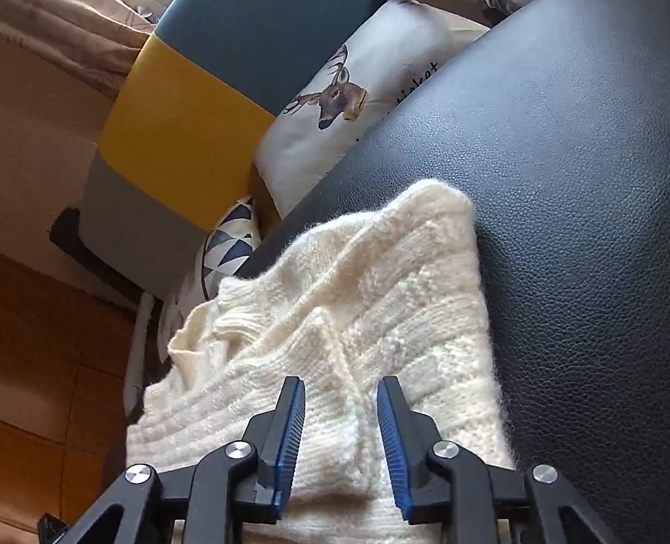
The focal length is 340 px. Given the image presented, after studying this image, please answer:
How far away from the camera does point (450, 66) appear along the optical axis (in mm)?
203

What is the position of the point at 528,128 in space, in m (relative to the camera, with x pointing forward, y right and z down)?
(0.135, 0.094, -0.072)

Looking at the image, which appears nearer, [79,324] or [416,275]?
[416,275]

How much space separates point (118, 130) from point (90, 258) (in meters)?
0.550

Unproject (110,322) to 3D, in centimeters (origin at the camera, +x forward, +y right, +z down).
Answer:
(139.3, -112.3, 23.4)

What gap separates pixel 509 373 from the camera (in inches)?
4.11

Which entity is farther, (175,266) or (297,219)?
(175,266)

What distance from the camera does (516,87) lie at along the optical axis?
5.87 inches

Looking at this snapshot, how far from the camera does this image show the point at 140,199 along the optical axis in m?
0.825

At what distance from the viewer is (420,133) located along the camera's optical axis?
7.82 inches

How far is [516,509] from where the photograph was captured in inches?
2.24

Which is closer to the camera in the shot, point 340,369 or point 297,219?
point 340,369

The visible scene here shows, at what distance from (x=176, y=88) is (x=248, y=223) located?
38.8cm

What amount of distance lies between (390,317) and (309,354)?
4.6 cm

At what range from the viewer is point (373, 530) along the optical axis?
96 mm

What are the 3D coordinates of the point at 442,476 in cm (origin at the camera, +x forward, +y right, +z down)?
(6.9, 2.6, 5.0)

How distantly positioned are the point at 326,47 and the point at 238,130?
0.918 ft

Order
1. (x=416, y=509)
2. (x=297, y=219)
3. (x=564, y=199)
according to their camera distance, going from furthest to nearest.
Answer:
1. (x=297, y=219)
2. (x=564, y=199)
3. (x=416, y=509)

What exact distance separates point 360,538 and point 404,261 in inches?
4.49

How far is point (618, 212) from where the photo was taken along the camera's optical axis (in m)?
0.090

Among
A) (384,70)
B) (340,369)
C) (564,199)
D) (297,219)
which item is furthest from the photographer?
(384,70)

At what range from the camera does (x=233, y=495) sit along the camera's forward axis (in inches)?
2.46

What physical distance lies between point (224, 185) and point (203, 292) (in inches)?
11.36
